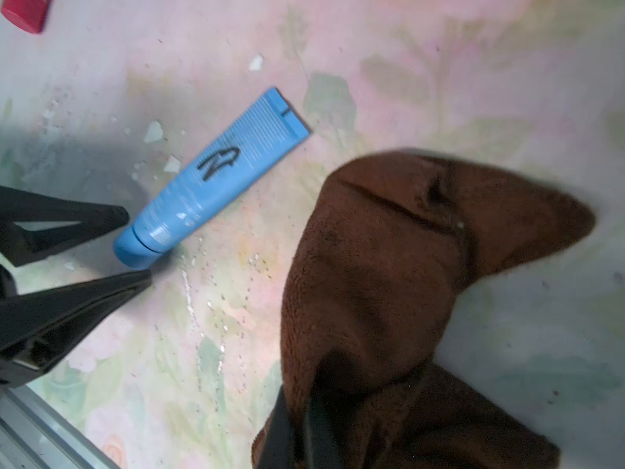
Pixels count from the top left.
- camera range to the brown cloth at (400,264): 12.7 cm
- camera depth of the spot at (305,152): 17.1 cm
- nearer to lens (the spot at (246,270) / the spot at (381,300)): the spot at (381,300)
